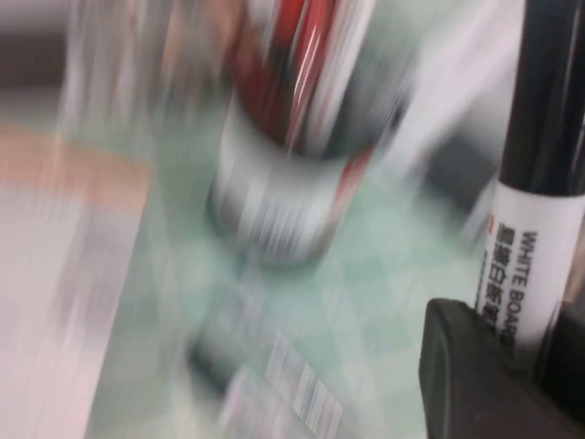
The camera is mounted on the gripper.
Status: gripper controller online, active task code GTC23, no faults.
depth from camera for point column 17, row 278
The camera's distance to point column 17, row 278 comes out to 271 millimeters.

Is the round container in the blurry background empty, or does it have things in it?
It has several long items standing in it.

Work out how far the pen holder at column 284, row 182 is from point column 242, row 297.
The real-world distance between the pen holder at column 284, row 182 and point column 242, row 297 is approximately 87 millimeters.

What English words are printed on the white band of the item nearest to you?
WHITE BOARD

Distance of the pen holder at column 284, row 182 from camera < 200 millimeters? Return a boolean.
False

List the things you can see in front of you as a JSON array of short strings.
["black and white marker", "blurry round holder with long items in it", "blurry dark and grey object lying on the surface", "white and tan flat item", "pale green surface", "dark gripper fingers"]

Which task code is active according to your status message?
GTC23

